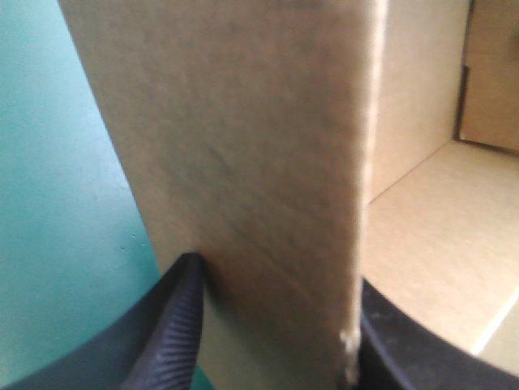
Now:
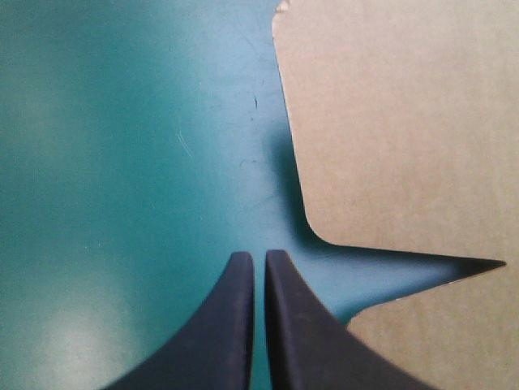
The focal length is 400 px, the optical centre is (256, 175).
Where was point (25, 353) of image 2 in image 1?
out of view
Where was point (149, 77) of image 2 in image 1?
out of view
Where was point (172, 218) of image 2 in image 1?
out of view
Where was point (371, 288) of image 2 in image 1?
out of view
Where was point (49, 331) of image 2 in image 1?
out of view
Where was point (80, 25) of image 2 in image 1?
out of view
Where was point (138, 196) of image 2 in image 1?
out of view
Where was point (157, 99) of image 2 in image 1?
out of view
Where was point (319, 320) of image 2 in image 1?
on the gripper
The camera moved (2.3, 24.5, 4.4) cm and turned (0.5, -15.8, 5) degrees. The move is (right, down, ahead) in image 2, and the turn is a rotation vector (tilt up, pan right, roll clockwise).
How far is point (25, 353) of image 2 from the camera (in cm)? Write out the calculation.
Match in image 1: out of view, so can't triangulate
Depth by eye ≈ 22.3 cm
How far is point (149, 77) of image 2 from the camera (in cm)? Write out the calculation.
Match in image 1: out of view, so can't triangulate
Depth by eye ≈ 27.3 cm
